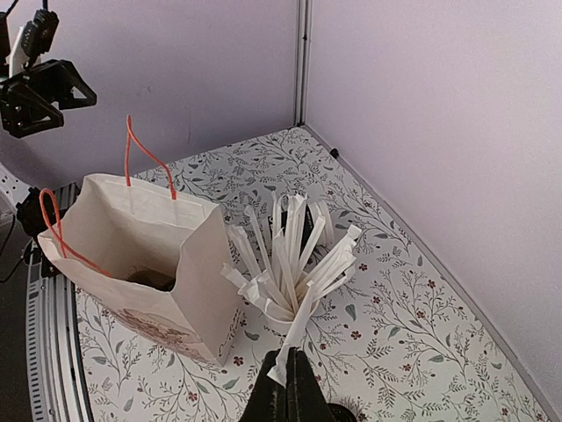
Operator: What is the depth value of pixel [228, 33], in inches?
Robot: About 26.5 in.
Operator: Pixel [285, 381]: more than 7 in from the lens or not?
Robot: No.
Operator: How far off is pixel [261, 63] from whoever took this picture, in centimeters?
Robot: About 77.6 cm.
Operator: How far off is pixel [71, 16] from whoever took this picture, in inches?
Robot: About 18.0 in.
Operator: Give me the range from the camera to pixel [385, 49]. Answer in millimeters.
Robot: About 533 mm.
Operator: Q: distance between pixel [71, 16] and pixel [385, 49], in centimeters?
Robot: About 69.5 cm.
